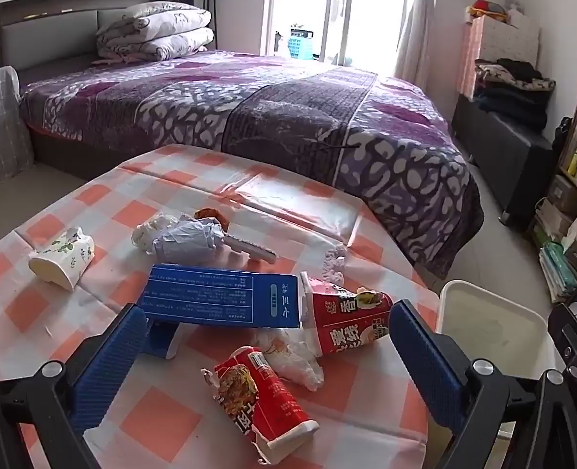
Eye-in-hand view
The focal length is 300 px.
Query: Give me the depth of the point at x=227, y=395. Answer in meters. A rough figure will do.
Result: 0.21 meters, roughly.
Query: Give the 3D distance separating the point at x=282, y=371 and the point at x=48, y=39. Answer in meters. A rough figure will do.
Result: I get 1.99 meters.
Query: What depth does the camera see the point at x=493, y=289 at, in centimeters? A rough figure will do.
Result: The camera is 76 centimeters from the point at x=493, y=289.
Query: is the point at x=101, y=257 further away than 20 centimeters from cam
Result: Yes
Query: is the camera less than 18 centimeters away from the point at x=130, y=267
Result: No
